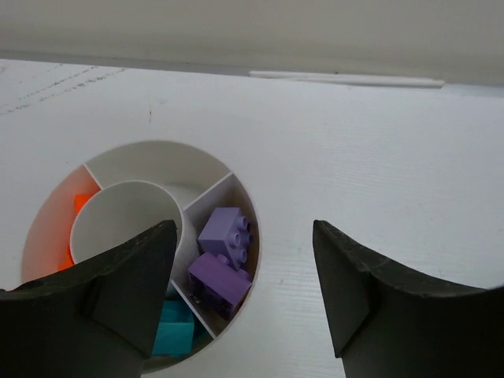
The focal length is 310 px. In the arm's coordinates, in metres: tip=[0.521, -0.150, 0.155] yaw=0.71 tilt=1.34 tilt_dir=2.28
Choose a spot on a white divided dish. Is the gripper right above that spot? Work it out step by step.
White divided dish: pixel (150, 187)
Going straight down, the gripper lands at: (244, 257)
Error right in the picture ≈ -0.055 m
Error up in the picture ≈ 0.031 m
Picture right, in the arm's axes = (cos(yaw), sin(yaw)) = (cos(0.71), sin(0.71)) = (0.758, 0.652)
Picture up, in the arm's axes = (-sin(yaw), cos(yaw)) = (-0.652, 0.758)
Move = error right · picture right + error up · picture up = -0.055 · (0.758, 0.652) + 0.031 · (-0.652, 0.758) = (-0.062, -0.012) m
Target = tip + move = (0.521, -0.150) + (-0.062, -0.012) = (0.459, -0.162) m
Distance to move = √((-0.062)² + (-0.012)²) = 0.063 m
Lined up (within 0.02 m)? 0.063 ≥ 0.02, so no
